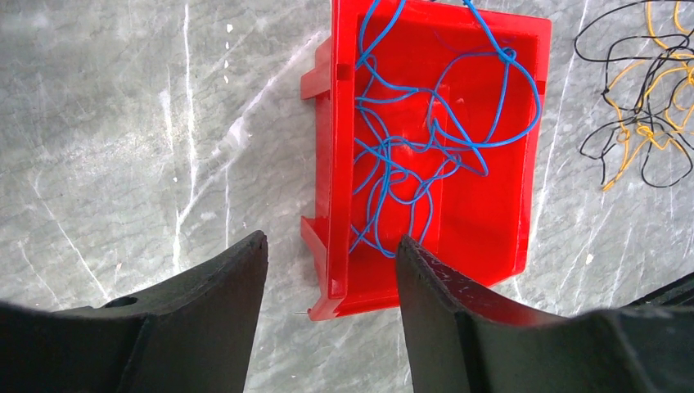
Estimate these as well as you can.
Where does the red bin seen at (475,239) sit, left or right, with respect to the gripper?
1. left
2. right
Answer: 2.
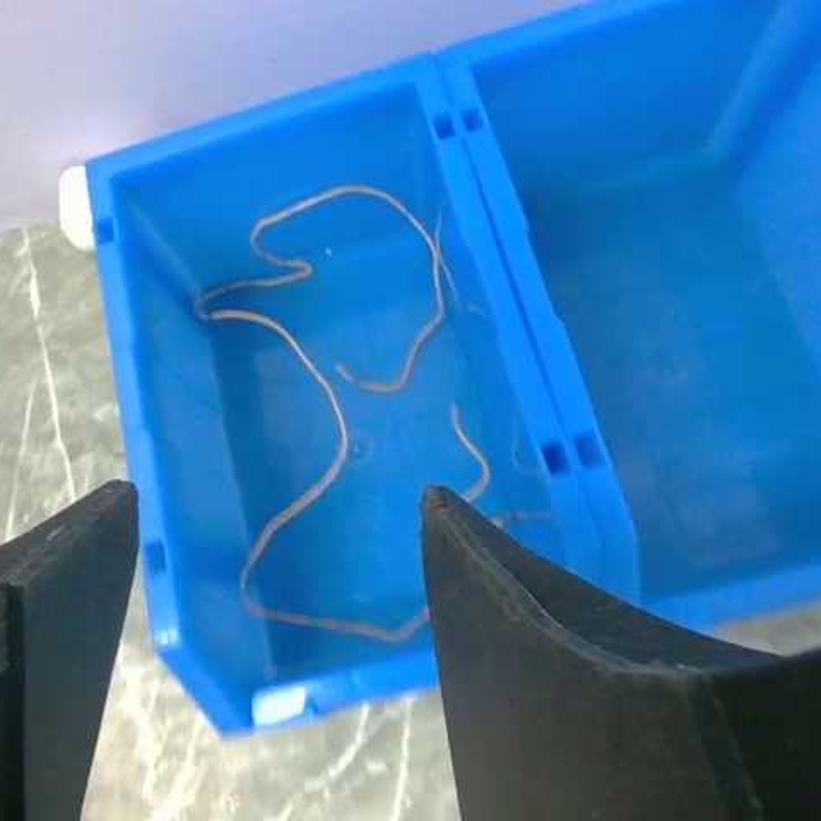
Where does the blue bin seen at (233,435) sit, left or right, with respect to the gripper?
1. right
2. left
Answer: 2.
